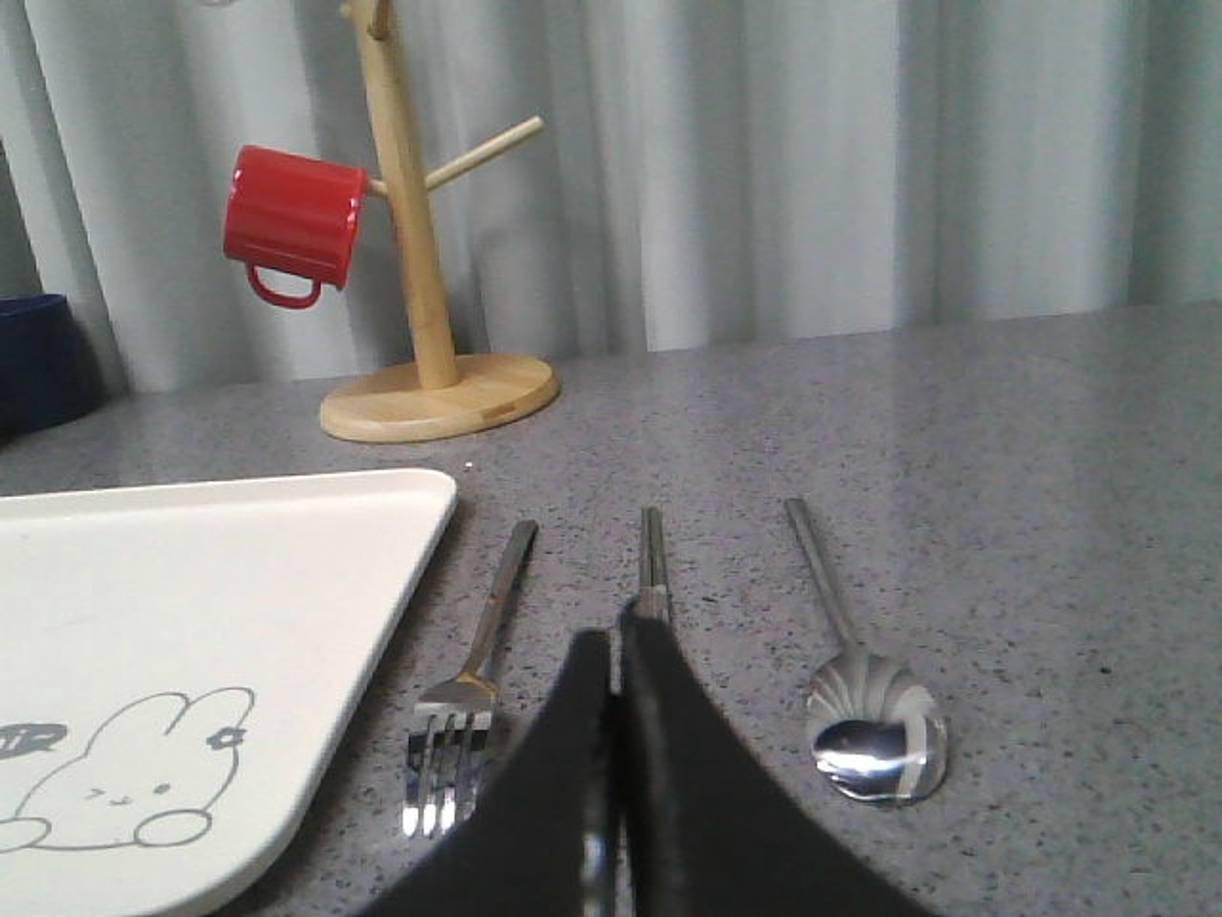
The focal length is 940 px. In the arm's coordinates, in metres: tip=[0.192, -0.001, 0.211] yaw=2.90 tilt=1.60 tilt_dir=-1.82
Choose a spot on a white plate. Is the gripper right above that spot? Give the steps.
White plate: pixel (197, 629)
Where the gripper would land: below the image
Error right in the image ≈ -0.170 m
Error up in the image ≈ 0.212 m
Image right, in the arm's axes = (cos(yaw), sin(yaw)) = (cos(2.90), sin(2.90)) = (-0.971, 0.239)
Image up, in the arm's axes = (-sin(yaw), cos(yaw)) = (-0.239, -0.971)
Move = error right · image right + error up · image up = -0.170 · (-0.971, 0.239) + 0.212 · (-0.239, -0.971) = (0.114, -0.246) m
Target = tip + move = (0.192, -0.001) + (0.114, -0.246) = (0.306, -0.247) m
Distance to move = √(0.114² + (-0.246)²) = 0.271 m
Lined up (within 0.02 m)? 0.271 ≥ 0.02, so no
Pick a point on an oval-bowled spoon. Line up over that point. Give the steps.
Oval-bowled spoon: pixel (875, 726)
Where the gripper would land: below the image
Error right in the image ≈ 0.058 m
Error up in the image ≈ 0.118 m
Image right, in the arm's axes = (cos(yaw), sin(yaw)) = (cos(2.90), sin(2.90)) = (-0.971, 0.239)
Image up, in the arm's axes = (-sin(yaw), cos(yaw)) = (-0.239, -0.971)
Move = error right · image right + error up · image up = 0.058 · (-0.971, 0.239) + 0.118 · (-0.239, -0.971) = (-0.085, -0.101) m
Target = tip + move = (0.192, -0.001) + (-0.085, -0.101) = (0.107, -0.102) m
Distance to move = √((-0.085)² + (-0.101)²) = 0.132 m
Lined up already (within 0.02 m)? 0.132 ≥ 0.02, so no
